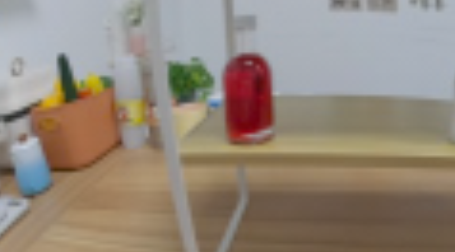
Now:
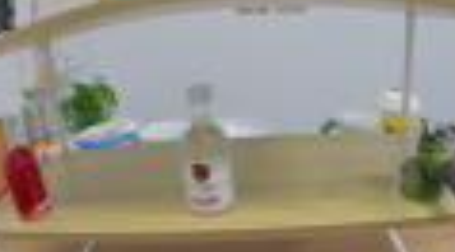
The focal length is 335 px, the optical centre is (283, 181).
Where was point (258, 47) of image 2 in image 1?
[350, 42]
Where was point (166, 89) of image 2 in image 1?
hidden
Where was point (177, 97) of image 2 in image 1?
hidden
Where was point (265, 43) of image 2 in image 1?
[358, 38]
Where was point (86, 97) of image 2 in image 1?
[181, 76]
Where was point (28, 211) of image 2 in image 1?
[251, 133]
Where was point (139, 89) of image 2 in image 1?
hidden
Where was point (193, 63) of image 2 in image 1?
[284, 52]
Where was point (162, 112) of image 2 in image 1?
hidden
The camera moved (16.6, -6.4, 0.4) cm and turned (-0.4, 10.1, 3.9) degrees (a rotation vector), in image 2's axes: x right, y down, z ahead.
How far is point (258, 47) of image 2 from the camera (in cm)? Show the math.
Same point in image 1: (350, 42)
Lens distortion: too large to triangulate
Depth ~ 190.6 cm
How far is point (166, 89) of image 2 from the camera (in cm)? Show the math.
Same point in image 1: hidden, so can't triangulate
Depth ~ 197.9 cm
